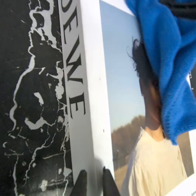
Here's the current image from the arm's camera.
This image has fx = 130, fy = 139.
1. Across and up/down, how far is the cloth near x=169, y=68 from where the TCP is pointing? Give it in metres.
0.073 m to the right, 0.057 m up
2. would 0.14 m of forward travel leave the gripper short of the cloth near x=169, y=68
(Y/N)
N
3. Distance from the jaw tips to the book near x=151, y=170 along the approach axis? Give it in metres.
about 0.026 m
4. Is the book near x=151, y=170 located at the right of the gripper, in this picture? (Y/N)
Y
